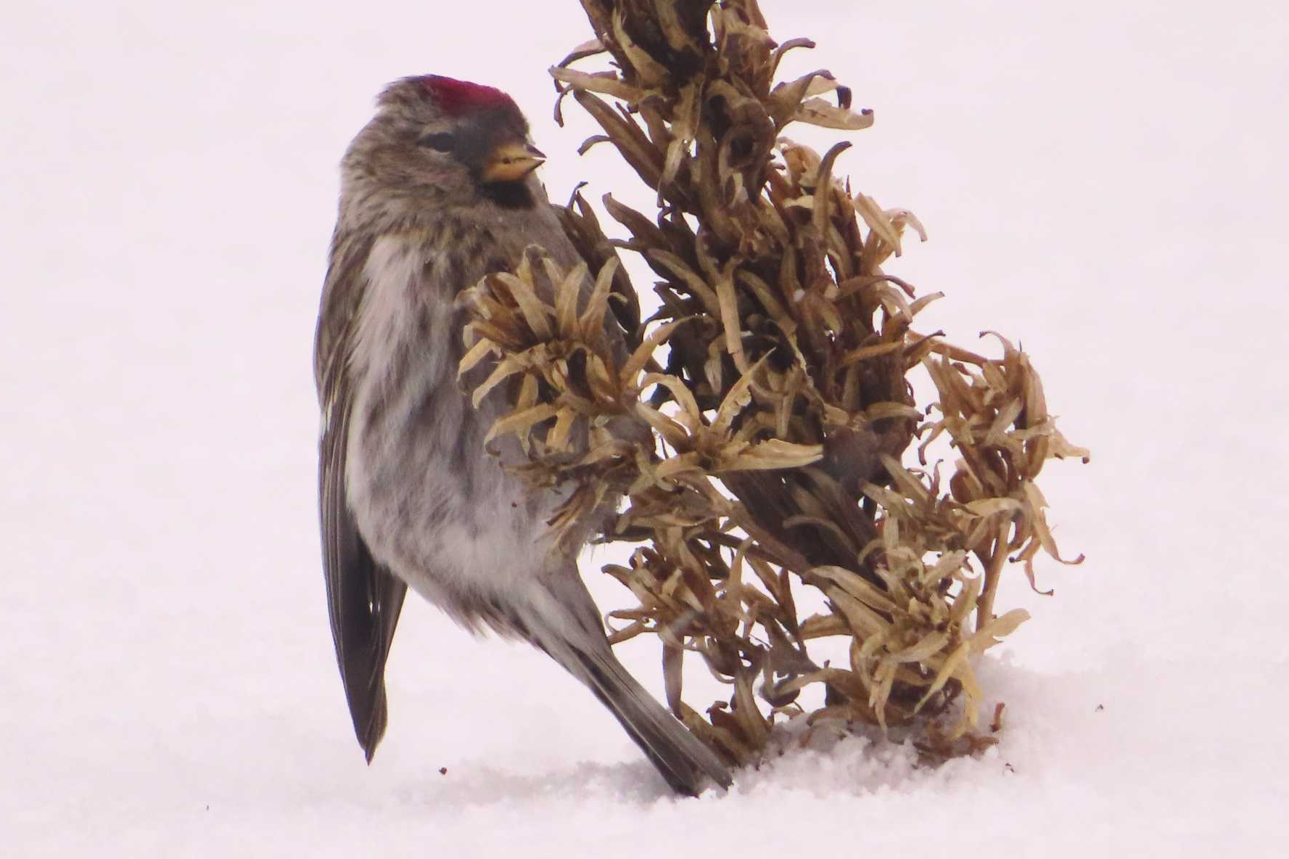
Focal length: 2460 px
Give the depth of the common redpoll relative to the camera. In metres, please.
approx. 0.361 meters
